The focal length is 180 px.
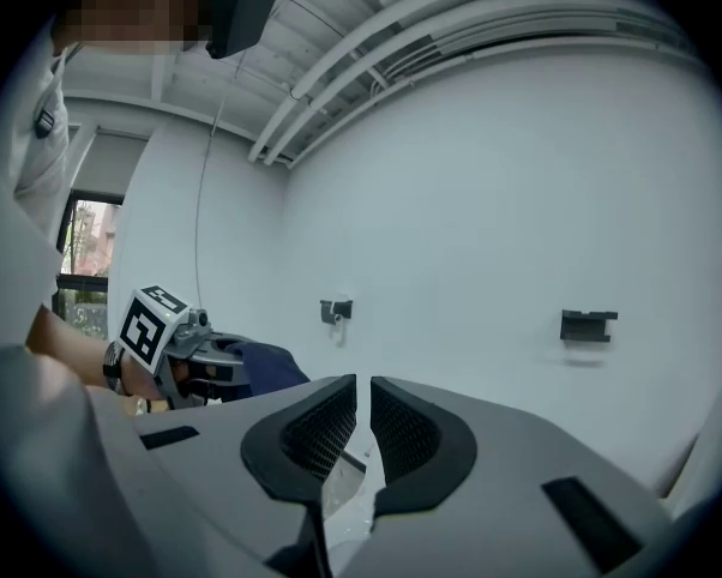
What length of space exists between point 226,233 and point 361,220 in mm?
1240

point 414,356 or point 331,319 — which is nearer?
point 414,356

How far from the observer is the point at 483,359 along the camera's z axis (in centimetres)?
56.5

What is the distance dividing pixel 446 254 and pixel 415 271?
0.512 ft

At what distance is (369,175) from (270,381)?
1208mm

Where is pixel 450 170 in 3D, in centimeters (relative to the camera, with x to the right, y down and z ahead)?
(41.6, -55.6, 70.4)

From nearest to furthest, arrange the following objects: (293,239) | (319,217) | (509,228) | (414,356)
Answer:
(509,228) → (414,356) → (319,217) → (293,239)

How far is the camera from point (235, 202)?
1.401 m

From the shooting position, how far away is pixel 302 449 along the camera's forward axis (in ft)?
0.203

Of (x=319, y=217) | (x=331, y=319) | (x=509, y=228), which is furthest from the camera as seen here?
(x=319, y=217)

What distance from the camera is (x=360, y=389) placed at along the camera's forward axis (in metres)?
0.923

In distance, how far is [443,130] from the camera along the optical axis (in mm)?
726

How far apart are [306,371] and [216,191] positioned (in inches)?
68.21

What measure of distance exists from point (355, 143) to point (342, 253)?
0.913 meters

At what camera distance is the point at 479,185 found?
61.9 cm

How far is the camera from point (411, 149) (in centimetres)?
84.9

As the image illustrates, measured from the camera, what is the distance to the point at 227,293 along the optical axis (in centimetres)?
136.9

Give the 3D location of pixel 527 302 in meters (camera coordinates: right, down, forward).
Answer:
(0.574, 0.049, 0.491)

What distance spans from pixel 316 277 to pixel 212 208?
45.54 inches

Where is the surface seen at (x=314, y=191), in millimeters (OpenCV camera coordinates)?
(-408, -856, 1450)

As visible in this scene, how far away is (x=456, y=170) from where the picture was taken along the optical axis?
27.01 inches

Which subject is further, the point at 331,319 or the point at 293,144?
the point at 293,144

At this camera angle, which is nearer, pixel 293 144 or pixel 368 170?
pixel 368 170
